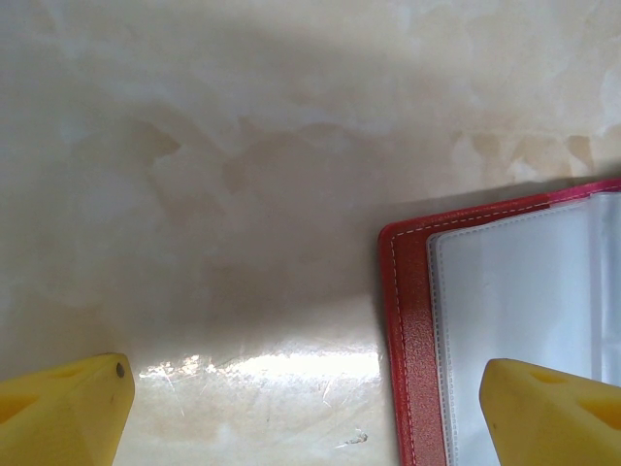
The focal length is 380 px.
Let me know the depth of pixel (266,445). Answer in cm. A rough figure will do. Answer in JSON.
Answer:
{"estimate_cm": 12}
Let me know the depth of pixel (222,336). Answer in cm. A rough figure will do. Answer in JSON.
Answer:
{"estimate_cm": 11}
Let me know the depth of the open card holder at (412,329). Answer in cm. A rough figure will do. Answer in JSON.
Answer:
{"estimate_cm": 12}
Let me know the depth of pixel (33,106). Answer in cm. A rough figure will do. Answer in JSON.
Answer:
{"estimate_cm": 9}
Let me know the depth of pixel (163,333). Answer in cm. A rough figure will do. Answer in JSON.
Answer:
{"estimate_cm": 10}
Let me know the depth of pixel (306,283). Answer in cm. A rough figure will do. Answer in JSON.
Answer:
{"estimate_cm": 11}
